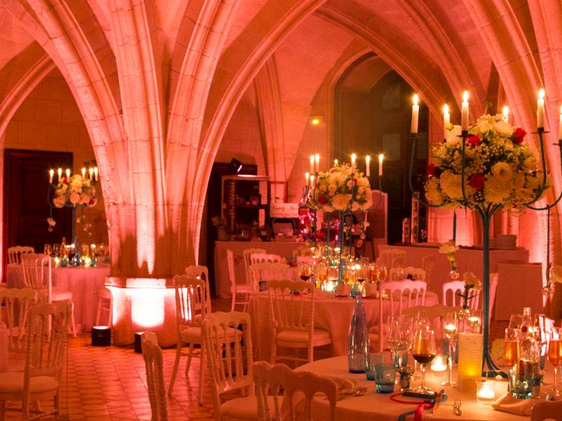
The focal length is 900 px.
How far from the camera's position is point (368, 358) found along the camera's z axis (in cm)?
414

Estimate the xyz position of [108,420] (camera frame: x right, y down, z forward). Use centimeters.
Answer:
(-131, 160, 699)

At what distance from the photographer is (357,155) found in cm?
1852

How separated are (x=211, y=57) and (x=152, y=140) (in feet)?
3.86

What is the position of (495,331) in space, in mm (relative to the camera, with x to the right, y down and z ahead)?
(2709, 1525, 11263)

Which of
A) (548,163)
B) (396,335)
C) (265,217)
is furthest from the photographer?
(265,217)

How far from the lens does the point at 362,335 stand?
4.38 m

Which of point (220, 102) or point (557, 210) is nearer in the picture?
point (557, 210)

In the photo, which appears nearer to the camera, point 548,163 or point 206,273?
point 548,163

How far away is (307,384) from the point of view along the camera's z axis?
3279 mm

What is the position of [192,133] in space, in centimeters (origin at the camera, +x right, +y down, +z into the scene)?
(-103, -90, 1057)

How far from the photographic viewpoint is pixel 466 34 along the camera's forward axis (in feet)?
45.2

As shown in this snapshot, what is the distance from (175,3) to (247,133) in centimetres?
844

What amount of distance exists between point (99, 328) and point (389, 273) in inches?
150

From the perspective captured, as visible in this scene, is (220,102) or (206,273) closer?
(206,273)

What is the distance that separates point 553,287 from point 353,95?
12.6 meters

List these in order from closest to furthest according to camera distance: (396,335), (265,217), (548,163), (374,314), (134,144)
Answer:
(396,335) → (548,163) → (374,314) → (134,144) → (265,217)

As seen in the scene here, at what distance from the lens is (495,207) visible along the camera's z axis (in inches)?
166

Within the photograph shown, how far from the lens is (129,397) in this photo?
25.6 ft

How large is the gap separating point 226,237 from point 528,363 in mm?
12530

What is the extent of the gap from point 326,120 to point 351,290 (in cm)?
1141

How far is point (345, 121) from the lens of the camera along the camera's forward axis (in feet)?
61.6

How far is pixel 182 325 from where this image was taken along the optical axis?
27.7 ft
